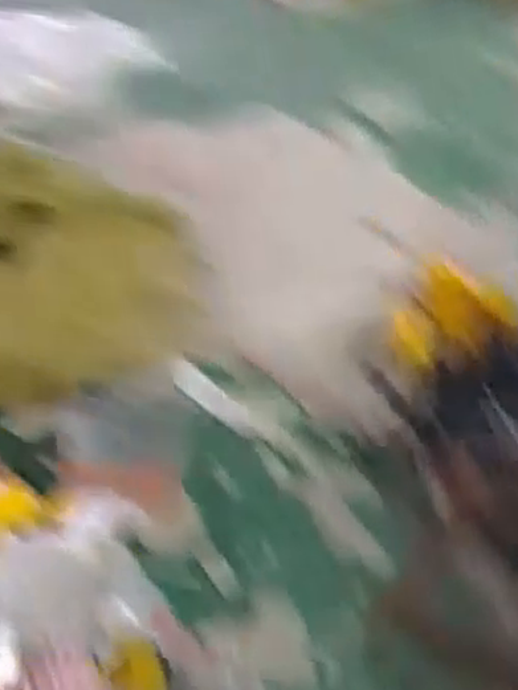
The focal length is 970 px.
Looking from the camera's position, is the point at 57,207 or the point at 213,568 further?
the point at 57,207

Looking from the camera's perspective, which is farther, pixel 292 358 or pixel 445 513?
pixel 292 358

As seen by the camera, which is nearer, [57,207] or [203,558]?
[203,558]

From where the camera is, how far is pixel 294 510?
164.2 centimetres

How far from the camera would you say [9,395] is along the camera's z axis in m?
1.734

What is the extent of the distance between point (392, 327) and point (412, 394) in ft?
0.498

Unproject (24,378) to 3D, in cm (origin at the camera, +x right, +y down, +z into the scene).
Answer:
(-42.6, 6.0, 174.3)

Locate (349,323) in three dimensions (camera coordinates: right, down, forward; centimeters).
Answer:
(18.5, -4.3, 203.4)

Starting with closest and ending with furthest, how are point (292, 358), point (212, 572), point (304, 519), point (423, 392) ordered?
point (212, 572)
point (304, 519)
point (423, 392)
point (292, 358)

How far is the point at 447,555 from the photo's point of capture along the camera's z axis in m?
1.584

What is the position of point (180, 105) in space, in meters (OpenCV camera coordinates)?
(-0.232, -0.705, 2.901)

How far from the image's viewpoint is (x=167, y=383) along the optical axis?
5.813 ft

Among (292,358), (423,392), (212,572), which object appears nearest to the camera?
(212,572)

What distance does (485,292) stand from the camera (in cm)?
187.1

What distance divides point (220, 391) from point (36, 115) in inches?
47.82

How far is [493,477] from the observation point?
1670mm

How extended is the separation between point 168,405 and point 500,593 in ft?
2.132

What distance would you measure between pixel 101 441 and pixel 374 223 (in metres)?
0.850

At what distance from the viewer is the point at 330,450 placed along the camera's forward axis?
5.763ft

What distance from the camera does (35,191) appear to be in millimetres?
1889

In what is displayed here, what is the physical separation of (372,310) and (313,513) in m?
0.532

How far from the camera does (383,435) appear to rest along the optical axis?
1.857 meters

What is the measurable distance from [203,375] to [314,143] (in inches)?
34.65
